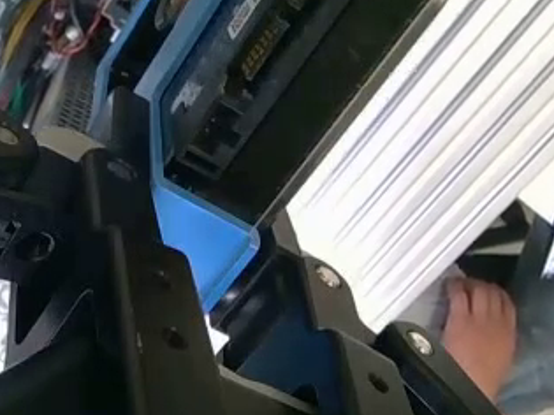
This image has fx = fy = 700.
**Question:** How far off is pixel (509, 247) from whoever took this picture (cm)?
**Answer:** 104 centimetres

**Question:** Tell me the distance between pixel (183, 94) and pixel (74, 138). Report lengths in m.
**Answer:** 0.03 metres

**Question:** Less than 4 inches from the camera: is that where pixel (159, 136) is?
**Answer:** no

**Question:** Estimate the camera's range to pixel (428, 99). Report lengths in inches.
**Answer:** 21 inches

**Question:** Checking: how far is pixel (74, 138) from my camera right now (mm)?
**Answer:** 121 millimetres

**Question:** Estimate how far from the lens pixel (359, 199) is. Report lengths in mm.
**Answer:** 563 millimetres

